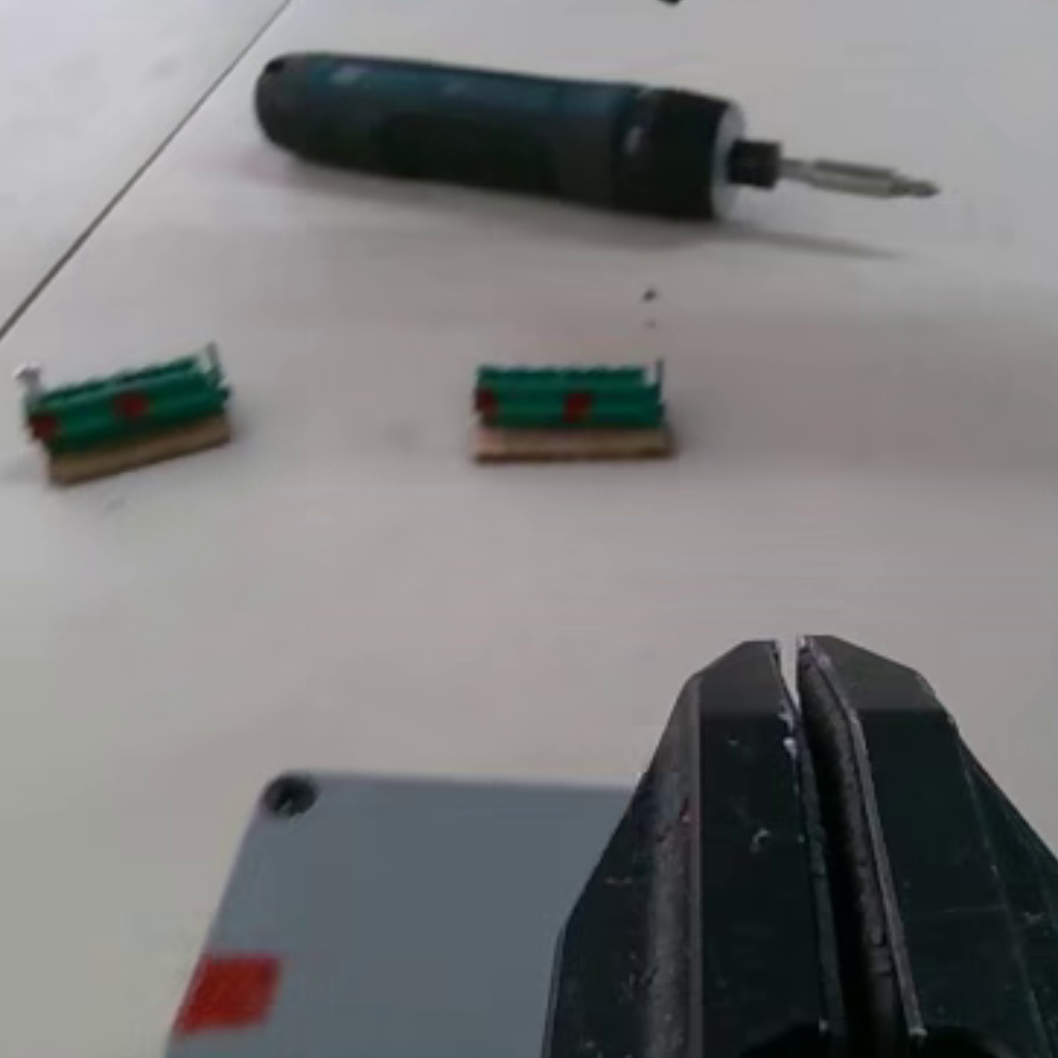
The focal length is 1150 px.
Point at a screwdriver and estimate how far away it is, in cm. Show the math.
Position in the image: (657, 150)
Endpoints: (587, 202), (604, 84)
Size in pixels = √((604 − 587)² + (202 − 84)²) = 119 px
Physical size ≈ 3.7 cm
Depth = focal length × physical size ÷ size in pixels = 1150 × 3.7 ÷ 119 = 35.8 cm
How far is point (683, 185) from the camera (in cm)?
36.4
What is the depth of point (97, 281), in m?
0.351
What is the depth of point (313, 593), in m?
0.257
